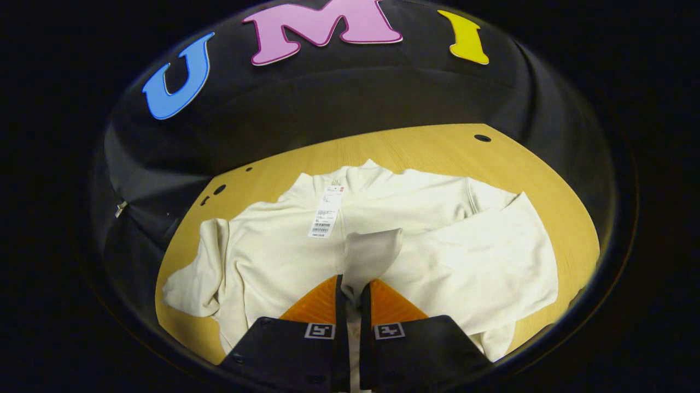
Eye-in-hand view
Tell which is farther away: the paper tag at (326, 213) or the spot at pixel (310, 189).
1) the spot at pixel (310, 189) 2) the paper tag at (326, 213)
1) the spot at pixel (310, 189)
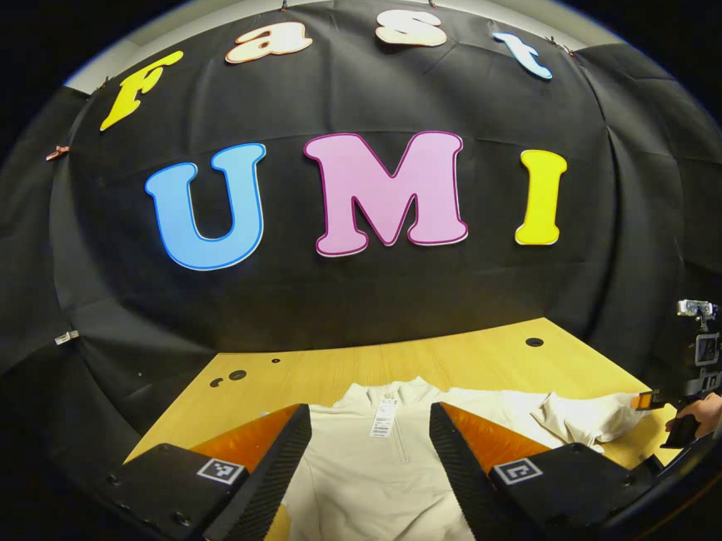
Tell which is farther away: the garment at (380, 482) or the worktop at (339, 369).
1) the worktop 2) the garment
1) the worktop
